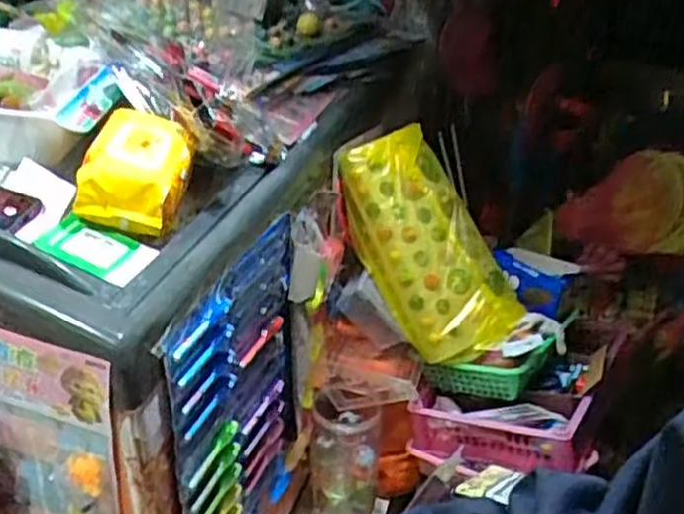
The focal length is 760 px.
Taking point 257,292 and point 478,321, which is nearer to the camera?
point 257,292

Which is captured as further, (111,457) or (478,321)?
(478,321)

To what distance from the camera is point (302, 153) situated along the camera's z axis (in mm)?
1222

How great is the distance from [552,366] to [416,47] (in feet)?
2.672

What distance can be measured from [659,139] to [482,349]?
1020mm

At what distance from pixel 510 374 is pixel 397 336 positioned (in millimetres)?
200

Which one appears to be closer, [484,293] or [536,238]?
[484,293]

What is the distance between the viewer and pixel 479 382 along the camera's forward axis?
131.4 cm

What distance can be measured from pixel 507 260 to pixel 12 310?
91.1cm

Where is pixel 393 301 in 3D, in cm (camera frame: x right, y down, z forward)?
(8.7, 7.6, 131.8)

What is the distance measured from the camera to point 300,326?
3.920 feet

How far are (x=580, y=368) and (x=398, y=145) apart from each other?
1.657 feet

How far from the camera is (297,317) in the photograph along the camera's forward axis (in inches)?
46.29

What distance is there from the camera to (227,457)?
1000mm

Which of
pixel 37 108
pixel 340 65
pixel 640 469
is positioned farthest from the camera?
pixel 340 65

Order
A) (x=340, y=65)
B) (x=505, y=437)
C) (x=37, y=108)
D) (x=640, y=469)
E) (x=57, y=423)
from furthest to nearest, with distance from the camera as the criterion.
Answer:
(x=340, y=65) → (x=505, y=437) → (x=37, y=108) → (x=57, y=423) → (x=640, y=469)

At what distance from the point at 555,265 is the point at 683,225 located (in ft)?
0.744

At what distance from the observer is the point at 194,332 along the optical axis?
87.4cm

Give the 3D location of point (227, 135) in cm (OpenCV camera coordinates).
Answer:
(-14.7, -15.5, 97.3)

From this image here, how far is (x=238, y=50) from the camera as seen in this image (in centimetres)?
131.2

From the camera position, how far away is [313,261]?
1154 mm

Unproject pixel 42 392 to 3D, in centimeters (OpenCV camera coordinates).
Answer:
(-31.8, 14.4, 79.1)

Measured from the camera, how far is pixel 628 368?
4.646 ft
